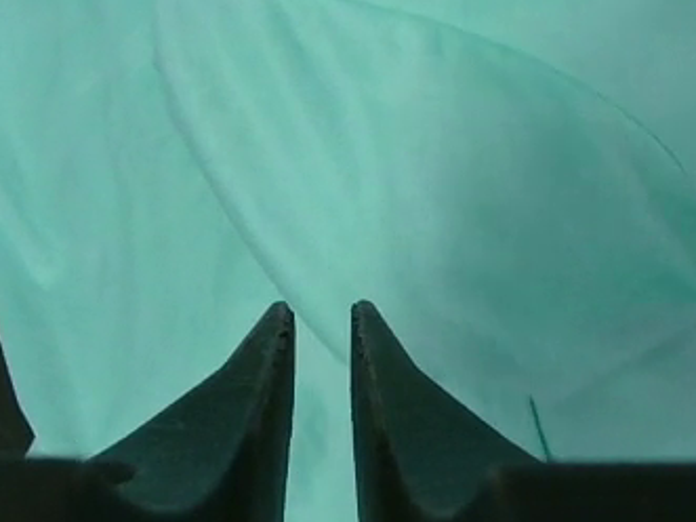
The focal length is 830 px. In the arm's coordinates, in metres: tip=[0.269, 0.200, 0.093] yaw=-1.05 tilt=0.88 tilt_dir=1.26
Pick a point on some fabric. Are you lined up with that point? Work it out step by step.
Fabric: at (554, 28)
Spot straight below the gripper: (524, 222)
Error right in the picture ≈ 0.005 m
Error up in the picture ≈ 0.049 m
Picture right, in the arm's axes = (cos(yaw), sin(yaw)) = (cos(-1.05), sin(-1.05)) = (0.498, -0.867)
Picture up, in the arm's axes = (-sin(yaw), cos(yaw)) = (0.867, 0.498)
Move = error right * picture right + error up * picture up = 0.005 * (0.498, -0.867) + 0.049 * (0.867, 0.498) = (0.045, 0.020) m
Target = tip + move = (0.269, 0.200) + (0.045, 0.020) = (0.314, 0.220) m
Distance to move = sqrt(0.045^2 + 0.020^2) = 0.049 m
Lined up (within 0.02 m)? 0.049 >= 0.02, so no
